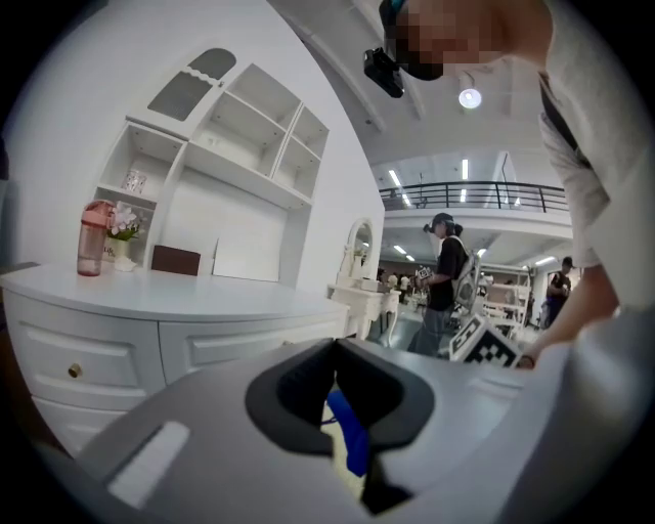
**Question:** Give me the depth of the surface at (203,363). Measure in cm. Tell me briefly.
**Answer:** Estimated at 23.7 centimetres.

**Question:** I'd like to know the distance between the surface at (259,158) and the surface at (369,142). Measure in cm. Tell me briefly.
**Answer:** Around 516.4 centimetres.

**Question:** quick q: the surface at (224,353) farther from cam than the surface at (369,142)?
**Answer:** no

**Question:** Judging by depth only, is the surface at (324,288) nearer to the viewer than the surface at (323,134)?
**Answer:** no

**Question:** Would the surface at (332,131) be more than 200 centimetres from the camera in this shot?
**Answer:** no

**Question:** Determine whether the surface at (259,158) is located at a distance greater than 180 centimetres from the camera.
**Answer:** no

